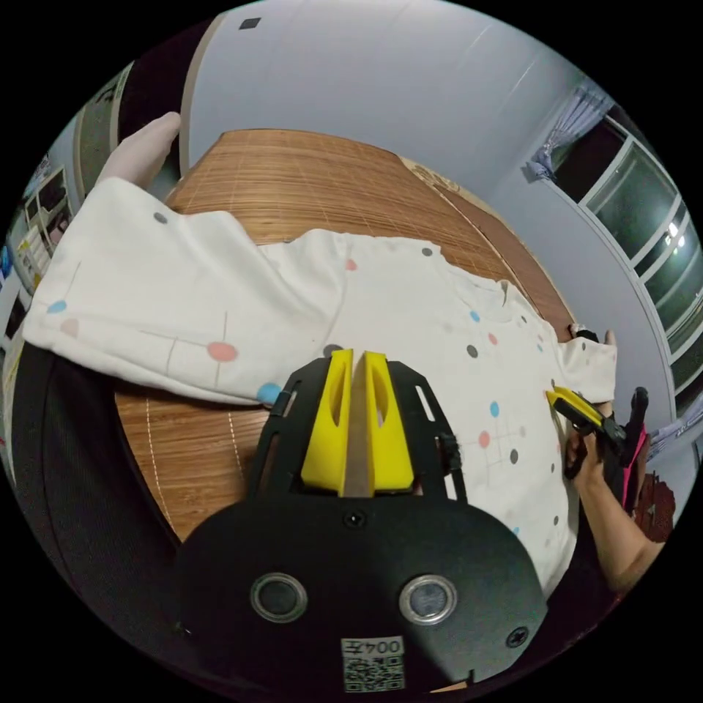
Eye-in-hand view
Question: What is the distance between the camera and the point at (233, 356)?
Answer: 5.0 in.

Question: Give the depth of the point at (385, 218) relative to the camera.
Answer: 14.0 in.

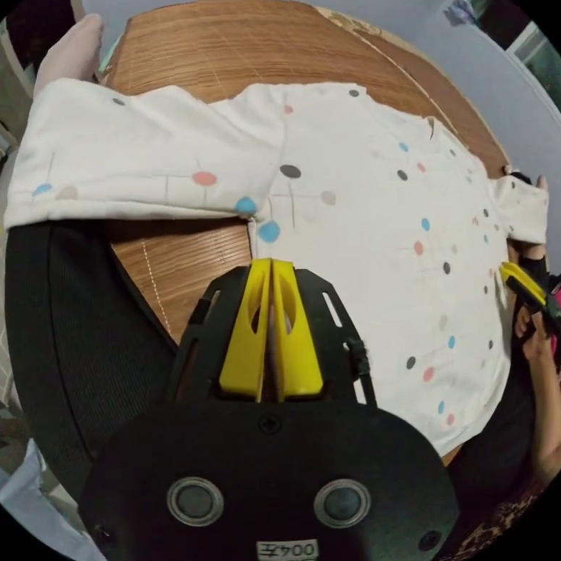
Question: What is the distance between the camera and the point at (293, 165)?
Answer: 8.6 in.

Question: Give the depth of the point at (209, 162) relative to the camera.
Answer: 7.0 in.

